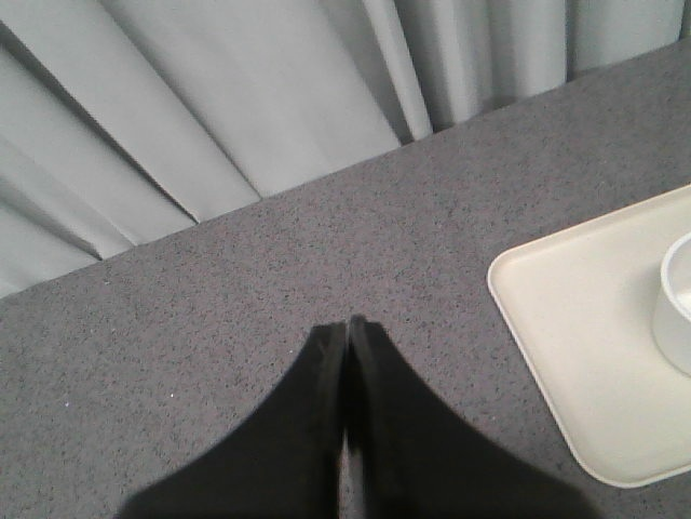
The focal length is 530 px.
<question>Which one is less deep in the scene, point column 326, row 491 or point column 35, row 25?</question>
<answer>point column 326, row 491</answer>
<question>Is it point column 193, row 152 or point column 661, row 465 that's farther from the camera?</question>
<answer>point column 193, row 152</answer>
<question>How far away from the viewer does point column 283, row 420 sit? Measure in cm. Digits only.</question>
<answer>7.8</answer>
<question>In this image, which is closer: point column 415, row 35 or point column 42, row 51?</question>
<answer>point column 42, row 51</answer>
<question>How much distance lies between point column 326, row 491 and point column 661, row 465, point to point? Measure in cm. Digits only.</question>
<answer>40.5</answer>
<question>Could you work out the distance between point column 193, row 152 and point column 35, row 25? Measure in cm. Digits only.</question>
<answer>18.8</answer>
